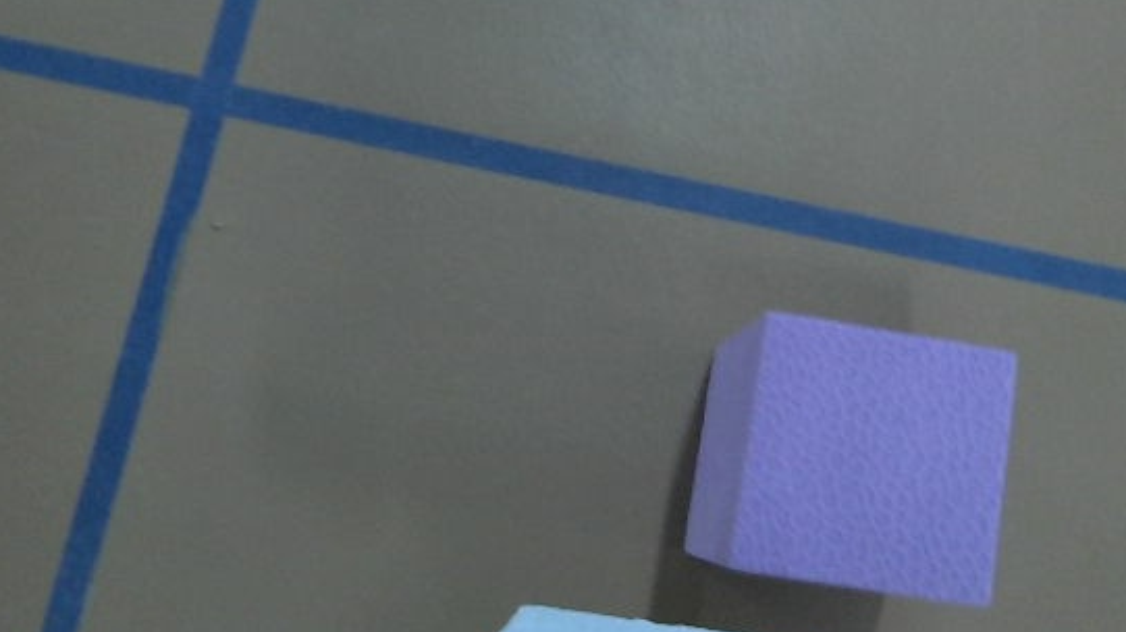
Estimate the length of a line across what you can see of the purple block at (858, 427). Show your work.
Real size ≈ 5.9 cm
Edge pixels: (836, 583), (872, 330)
Size in the image = √((872 - 836)² + (583 - 330)²) = 256 px
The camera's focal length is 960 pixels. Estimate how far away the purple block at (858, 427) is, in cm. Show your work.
Distance = focal length · real size / size in the image = 960 · 5.9 / 256 = 22.1 cm
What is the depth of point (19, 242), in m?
0.275
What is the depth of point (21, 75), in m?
0.281
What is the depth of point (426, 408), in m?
0.277
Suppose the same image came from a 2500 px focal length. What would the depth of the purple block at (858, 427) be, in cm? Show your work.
Distance = focal length · real size / size in the image = 2500 · 5.9 / 256 = 57.6 cm
